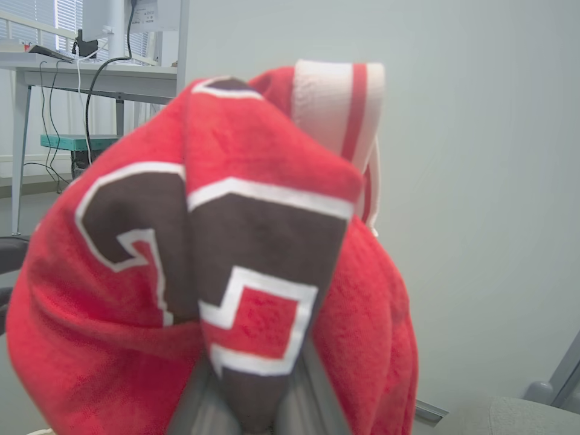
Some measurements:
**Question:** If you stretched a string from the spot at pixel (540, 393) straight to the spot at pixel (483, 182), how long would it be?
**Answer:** 434 mm.

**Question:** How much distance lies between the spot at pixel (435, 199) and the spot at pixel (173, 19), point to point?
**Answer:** 886 mm.

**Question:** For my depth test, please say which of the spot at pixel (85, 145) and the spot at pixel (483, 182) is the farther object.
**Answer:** The spot at pixel (85, 145).

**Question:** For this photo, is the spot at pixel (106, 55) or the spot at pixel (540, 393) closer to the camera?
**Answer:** The spot at pixel (540, 393).

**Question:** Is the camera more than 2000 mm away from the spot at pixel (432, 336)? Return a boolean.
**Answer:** False

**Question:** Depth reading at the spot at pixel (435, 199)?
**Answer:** 597 mm.

